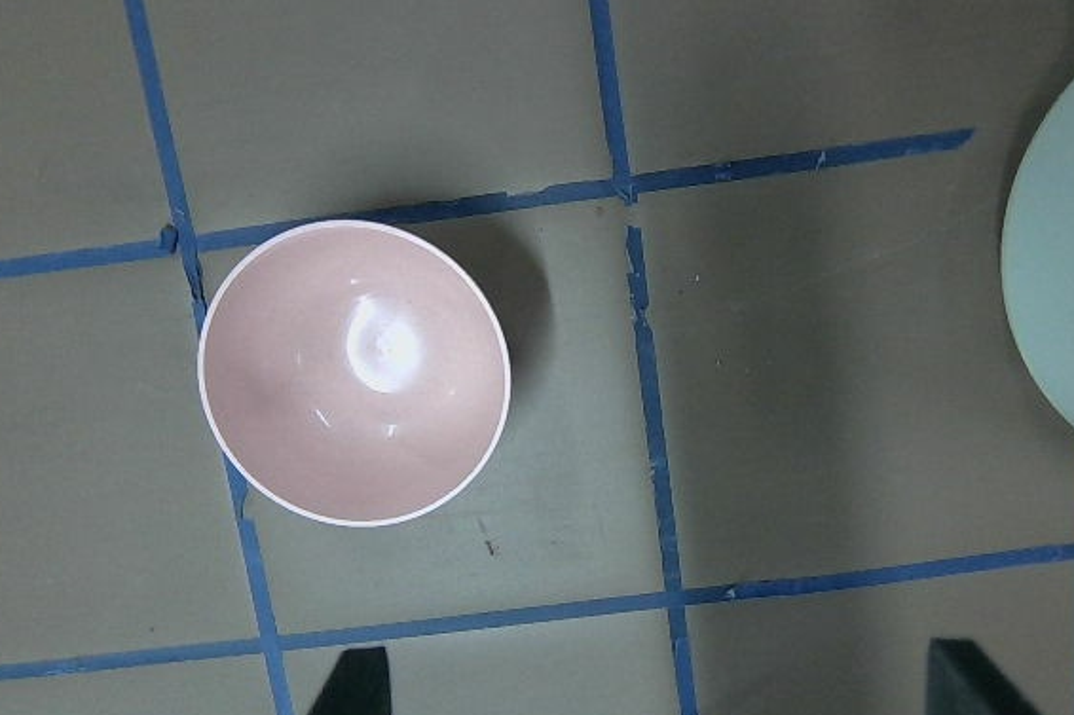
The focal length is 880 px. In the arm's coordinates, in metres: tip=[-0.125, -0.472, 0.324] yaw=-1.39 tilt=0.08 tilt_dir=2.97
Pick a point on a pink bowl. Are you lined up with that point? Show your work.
Pink bowl: at (357, 372)
Where the gripper would land: (622, 351)
Offset right in the image ≈ -0.144 m
Offset up in the image ≈ -0.008 m
Image right, in the arm's axes = (cos(yaw), sin(yaw)) = (cos(-1.39), sin(-1.39)) = (0.180, -0.984)
Image up, in the arm's axes = (-sin(yaw), cos(yaw)) = (0.984, 0.180)
Move = offset right * image right + offset up * image up = -0.144 * (0.180, -0.984) + (-0.008) * (0.984, 0.180) = (-0.034, 0.140) m
Goal = tip + move = (-0.125, -0.472) + (-0.034, 0.140) = (-0.159, -0.332) m
Length of the move = sqrt((-0.034)^2 + 0.140^2) = 0.144 m
Lined up (within 0.02 m)? 0.144 >= 0.02, so no
